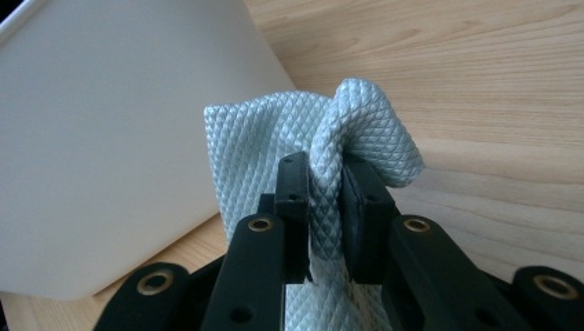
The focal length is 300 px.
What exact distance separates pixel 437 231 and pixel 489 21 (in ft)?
0.612

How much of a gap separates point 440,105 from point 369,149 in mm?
103

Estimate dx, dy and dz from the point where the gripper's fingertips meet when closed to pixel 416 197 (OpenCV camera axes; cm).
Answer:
(5.5, 1.0, 4.0)

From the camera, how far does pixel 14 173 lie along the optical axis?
148mm

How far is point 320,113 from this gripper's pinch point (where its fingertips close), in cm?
2.7

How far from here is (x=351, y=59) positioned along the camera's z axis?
24.0cm

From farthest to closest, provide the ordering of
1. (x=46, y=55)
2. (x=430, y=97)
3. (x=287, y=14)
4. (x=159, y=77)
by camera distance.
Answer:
1. (x=287, y=14)
2. (x=430, y=97)
3. (x=159, y=77)
4. (x=46, y=55)

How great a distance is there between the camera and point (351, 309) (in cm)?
8.4

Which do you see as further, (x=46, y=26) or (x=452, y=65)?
(x=452, y=65)

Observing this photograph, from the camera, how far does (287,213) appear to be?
0.244 feet

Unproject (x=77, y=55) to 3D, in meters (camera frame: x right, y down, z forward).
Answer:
(-0.081, -0.042, 0.113)

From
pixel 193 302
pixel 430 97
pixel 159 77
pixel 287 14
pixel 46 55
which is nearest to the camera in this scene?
pixel 193 302

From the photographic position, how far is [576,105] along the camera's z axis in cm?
13.7

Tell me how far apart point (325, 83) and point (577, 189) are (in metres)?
0.167

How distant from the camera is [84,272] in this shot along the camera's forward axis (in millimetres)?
217

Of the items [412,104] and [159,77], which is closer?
[159,77]

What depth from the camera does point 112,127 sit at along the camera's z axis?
15.0 centimetres

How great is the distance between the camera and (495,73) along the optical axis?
0.167 meters

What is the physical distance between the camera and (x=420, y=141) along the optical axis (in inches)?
6.64

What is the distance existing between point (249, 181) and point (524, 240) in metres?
0.113

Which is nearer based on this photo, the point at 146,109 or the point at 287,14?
the point at 146,109

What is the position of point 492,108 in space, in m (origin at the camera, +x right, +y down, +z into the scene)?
(0.106, -0.030, 0.157)

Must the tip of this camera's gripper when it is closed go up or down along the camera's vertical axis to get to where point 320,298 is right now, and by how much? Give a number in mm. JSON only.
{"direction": "down", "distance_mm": 32}

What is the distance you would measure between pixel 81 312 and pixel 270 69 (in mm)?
254

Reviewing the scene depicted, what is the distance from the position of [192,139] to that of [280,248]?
0.129 metres

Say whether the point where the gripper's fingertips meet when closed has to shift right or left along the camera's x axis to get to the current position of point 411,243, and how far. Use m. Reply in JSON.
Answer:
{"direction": "right", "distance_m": 0.017}

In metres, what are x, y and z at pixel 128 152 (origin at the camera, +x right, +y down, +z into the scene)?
(-0.090, -0.007, 0.165)
